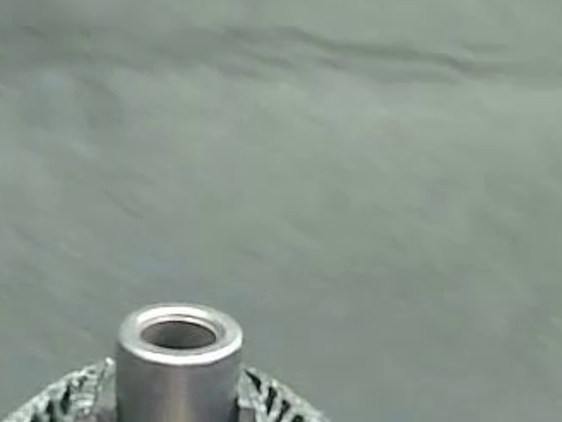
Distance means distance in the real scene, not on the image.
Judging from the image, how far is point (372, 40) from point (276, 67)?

Around 4.5cm, point to point.

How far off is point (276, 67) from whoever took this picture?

It's roughly 25.9cm from the lens.

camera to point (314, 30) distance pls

Point (314, 30) sits about 27.4cm away.

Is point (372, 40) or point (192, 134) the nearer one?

That would be point (192, 134).

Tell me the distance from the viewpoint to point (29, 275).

The camera is 19.1cm from point (29, 275).

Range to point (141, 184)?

The camera is 21.7cm from point (141, 184).

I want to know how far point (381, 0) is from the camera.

Its depth is about 29.7cm.

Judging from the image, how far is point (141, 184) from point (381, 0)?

Around 12.9cm.

